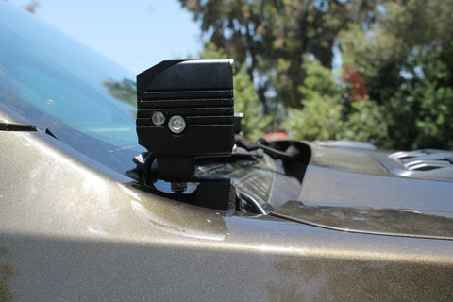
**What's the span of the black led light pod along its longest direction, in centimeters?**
11.0 cm

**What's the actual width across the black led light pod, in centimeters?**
7.7 cm

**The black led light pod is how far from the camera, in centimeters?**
45.1 cm

